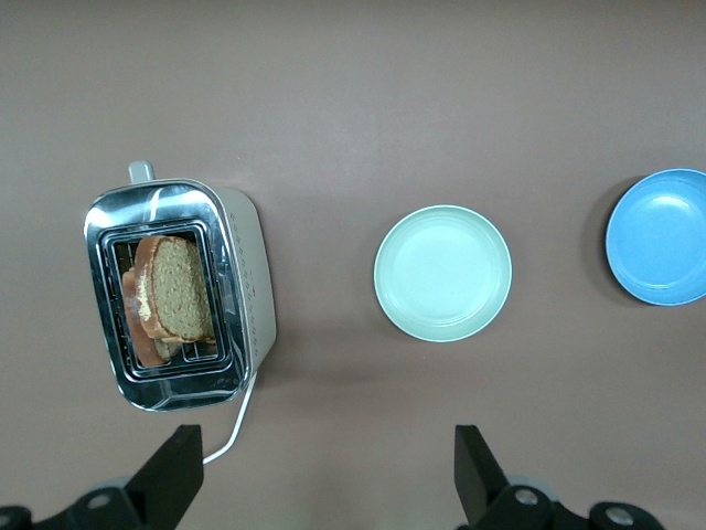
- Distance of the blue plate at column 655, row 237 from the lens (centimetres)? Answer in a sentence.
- The blue plate at column 655, row 237 is at a depth of 62.8 centimetres.
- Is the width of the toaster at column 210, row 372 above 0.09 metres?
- Yes.
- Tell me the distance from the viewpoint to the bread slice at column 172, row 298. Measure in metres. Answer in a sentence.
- In camera coordinates, the bread slice at column 172, row 298 has a depth of 0.422 metres.
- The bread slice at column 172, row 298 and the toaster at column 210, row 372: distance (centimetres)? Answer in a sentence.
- Between the bread slice at column 172, row 298 and the toaster at column 210, row 372, the distance is 9.6 centimetres.
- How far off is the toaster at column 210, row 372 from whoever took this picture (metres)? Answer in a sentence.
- In camera coordinates, the toaster at column 210, row 372 has a depth of 0.464 metres.
